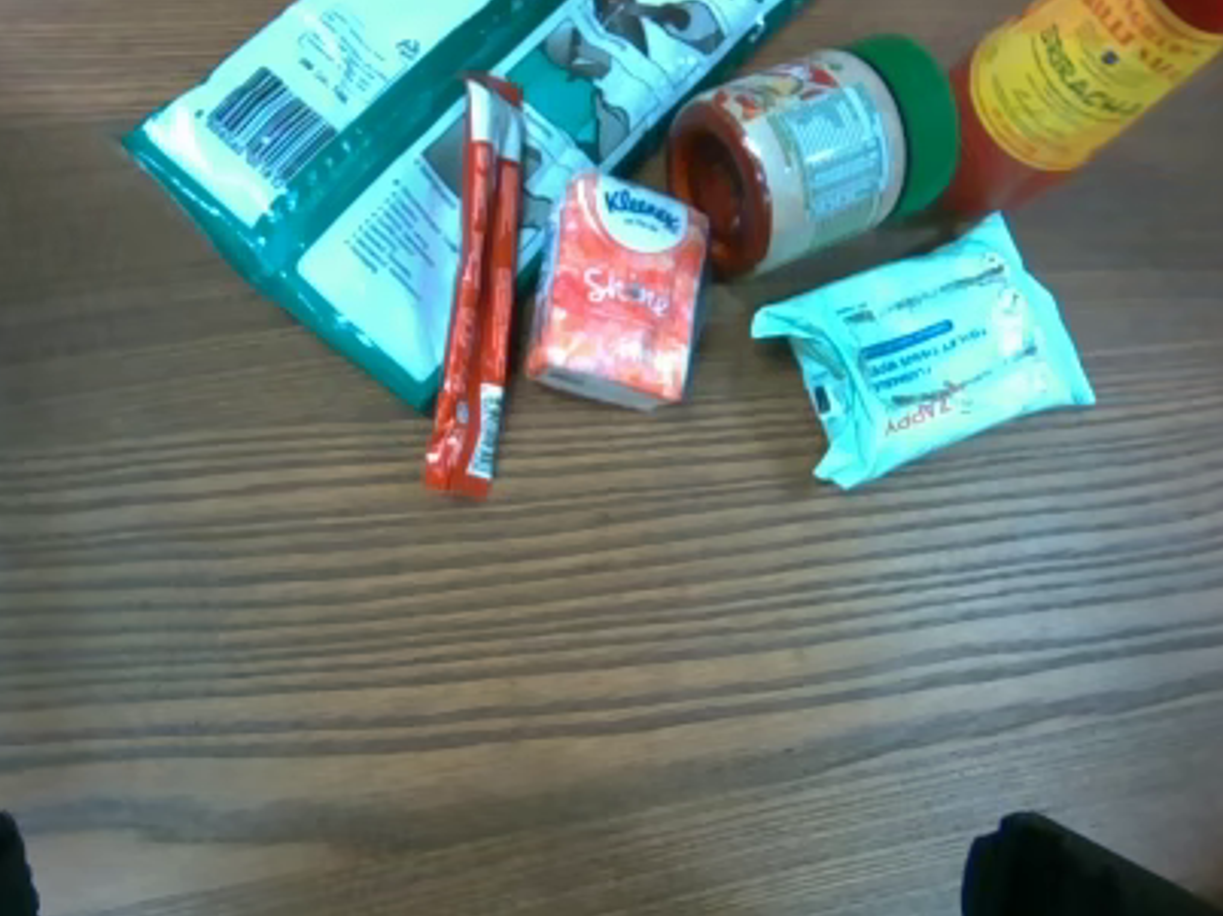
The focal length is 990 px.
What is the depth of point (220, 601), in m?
0.334
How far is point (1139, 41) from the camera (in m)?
0.305
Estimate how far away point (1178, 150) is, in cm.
43.6
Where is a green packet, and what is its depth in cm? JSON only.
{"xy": [305, 150], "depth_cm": 34.5}
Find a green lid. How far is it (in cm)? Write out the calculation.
Pixel: (898, 59)
Opposite edges: (888, 33), (933, 201)
Apparent size = sqrt((933 - 888)^2 + (201 - 33)^2) = 174 px
Real size: about 6.0 cm
Depth = focal length * real size / apparent size = 990 * 6.0 / 174 = 34.1 cm
